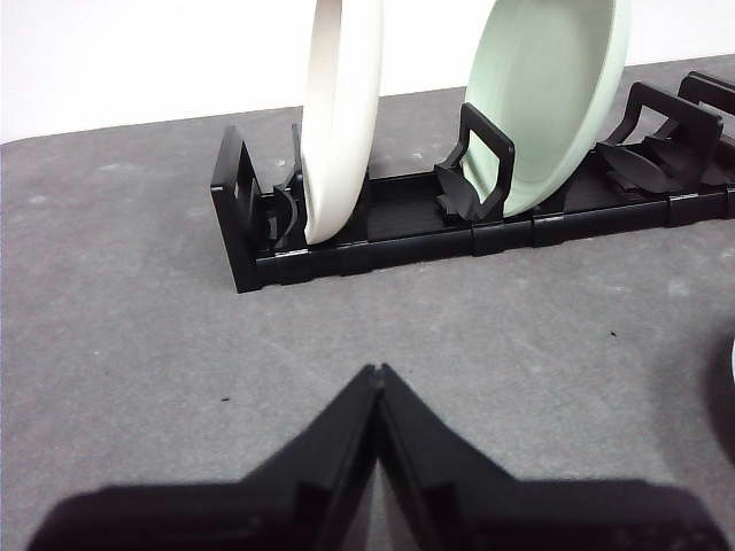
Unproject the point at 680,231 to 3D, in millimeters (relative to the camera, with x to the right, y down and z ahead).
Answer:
(223, -33, 384)

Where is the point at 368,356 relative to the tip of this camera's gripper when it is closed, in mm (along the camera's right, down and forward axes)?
(-6, 16, 173)

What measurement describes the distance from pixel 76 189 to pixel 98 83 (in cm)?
21.7

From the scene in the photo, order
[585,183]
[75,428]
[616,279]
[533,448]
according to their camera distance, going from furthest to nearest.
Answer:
[585,183] → [616,279] → [75,428] → [533,448]

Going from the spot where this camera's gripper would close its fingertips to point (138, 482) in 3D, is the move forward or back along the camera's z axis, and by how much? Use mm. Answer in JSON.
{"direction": "forward", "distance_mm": 115}

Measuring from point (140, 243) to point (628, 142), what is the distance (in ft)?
1.528

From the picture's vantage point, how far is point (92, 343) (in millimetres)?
322

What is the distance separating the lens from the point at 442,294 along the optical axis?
341mm

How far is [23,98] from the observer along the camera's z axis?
65.8 centimetres

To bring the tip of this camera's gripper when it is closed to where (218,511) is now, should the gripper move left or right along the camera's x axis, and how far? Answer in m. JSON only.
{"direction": "left", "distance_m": 0.017}

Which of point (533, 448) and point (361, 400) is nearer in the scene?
point (361, 400)

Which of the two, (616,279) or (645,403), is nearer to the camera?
(645,403)

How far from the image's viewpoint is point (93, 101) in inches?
26.49

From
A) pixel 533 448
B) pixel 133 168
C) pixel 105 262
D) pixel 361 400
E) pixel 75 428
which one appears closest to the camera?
pixel 361 400

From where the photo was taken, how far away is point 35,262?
410mm

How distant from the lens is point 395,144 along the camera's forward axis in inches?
22.62

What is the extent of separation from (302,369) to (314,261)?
8.9cm

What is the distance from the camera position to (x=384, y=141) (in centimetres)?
58.0

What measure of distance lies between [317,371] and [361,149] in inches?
4.91

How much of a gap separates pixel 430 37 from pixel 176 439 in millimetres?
617

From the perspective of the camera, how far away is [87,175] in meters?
0.555

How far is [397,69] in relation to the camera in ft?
2.341

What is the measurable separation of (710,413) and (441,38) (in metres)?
0.596

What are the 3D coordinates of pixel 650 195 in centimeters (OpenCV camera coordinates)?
(21.1, -6.2, 40.4)

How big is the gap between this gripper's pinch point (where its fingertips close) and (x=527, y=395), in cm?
16.5

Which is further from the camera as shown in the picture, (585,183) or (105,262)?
(585,183)

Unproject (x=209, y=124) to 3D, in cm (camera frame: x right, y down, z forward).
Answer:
(-21.3, -19.4, 66.9)
